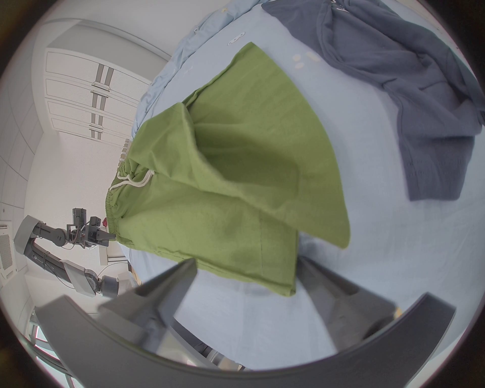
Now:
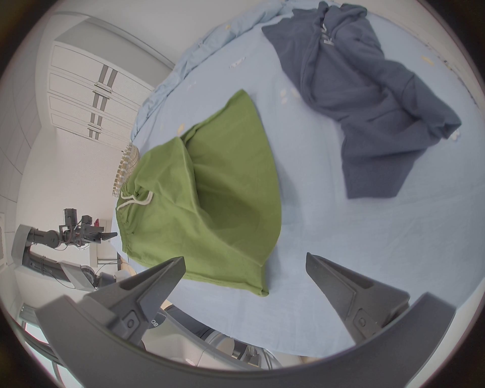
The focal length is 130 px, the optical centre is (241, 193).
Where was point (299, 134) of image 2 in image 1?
[329, 102]
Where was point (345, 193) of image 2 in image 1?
[406, 191]
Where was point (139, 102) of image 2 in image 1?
[138, 98]
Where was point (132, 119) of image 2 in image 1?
[133, 116]
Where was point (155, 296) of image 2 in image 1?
on the gripper
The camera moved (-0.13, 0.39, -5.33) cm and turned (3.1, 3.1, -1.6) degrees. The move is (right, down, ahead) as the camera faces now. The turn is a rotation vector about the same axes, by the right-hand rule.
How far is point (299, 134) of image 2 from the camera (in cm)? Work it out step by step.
Match in image 1: (329, 102)
Lens distortion: too large to triangulate
Depth by eye ≈ 13.6 cm
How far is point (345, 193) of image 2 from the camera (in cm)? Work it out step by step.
Match in image 1: (406, 191)
Lens distortion: too large to triangulate
Depth by eye ≈ 10.1 cm
